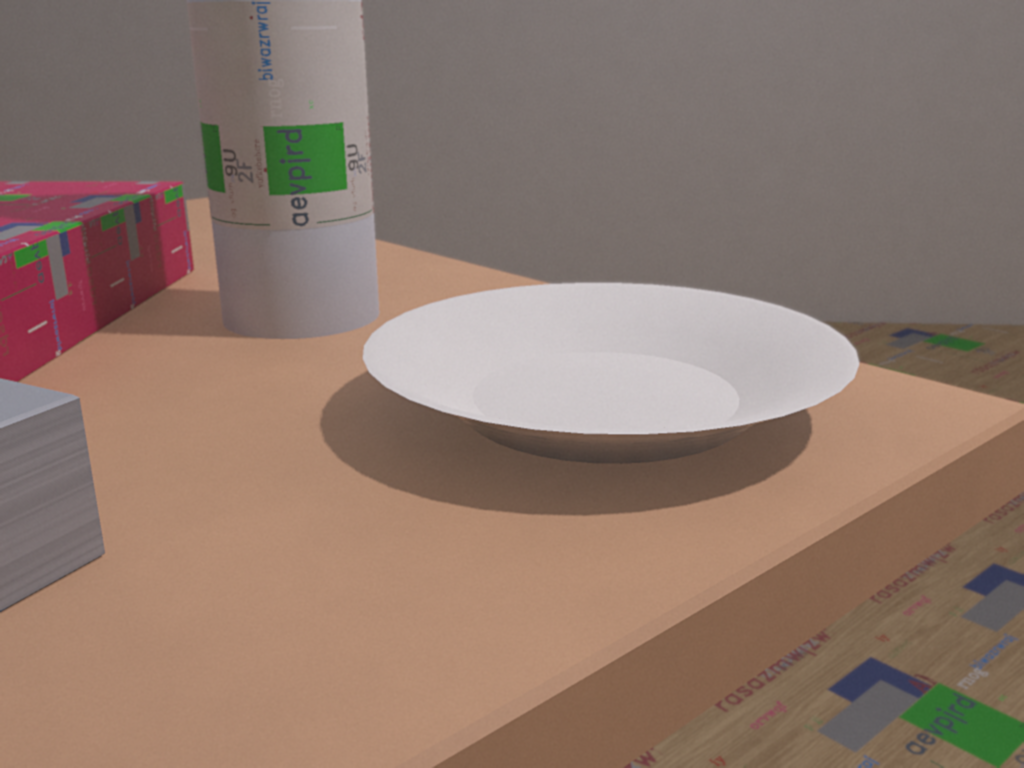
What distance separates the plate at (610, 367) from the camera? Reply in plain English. 322 millimetres or so.
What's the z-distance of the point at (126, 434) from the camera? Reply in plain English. 284 millimetres or so.
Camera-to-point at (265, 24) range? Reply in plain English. Depth: 332 millimetres.
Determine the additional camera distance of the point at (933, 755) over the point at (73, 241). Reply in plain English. It's 900 millimetres farther away.
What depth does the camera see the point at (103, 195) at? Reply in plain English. Roughly 421 millimetres from the viewpoint.
